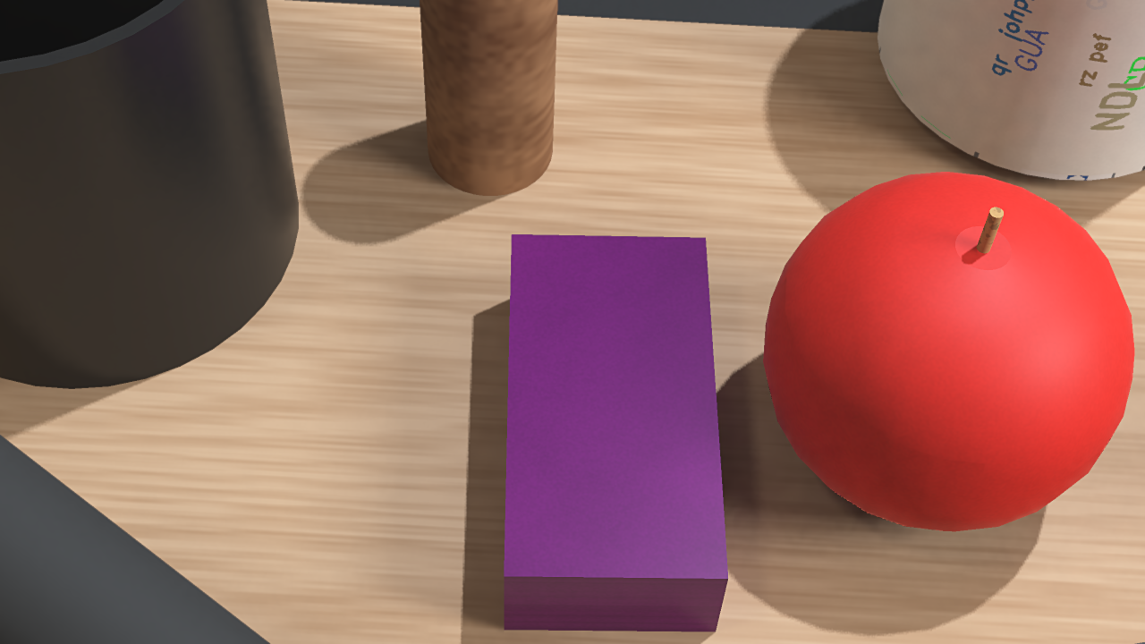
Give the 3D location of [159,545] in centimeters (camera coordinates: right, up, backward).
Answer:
(-8.4, -4.5, -33.5)

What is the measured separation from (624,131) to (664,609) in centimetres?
13.3

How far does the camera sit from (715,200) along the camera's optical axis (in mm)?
393

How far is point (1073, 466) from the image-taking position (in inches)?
12.11

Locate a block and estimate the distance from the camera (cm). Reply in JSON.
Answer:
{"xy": [612, 437], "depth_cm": 32.6}

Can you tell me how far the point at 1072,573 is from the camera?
1.109 ft

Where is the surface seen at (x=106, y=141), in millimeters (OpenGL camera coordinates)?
(-85, 33, -301)

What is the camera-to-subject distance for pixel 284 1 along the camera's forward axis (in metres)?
0.43

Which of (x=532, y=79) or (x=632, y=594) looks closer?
(x=632, y=594)

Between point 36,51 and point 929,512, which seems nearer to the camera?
point 929,512

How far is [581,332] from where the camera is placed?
13.43 inches

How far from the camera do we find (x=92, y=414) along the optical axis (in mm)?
353

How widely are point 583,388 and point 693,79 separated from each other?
11.5 centimetres

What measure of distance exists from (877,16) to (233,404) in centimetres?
19.8

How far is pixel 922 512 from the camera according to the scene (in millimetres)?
312

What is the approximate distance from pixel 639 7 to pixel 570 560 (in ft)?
0.58

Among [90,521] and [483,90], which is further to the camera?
[483,90]

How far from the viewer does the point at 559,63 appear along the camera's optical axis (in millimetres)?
418
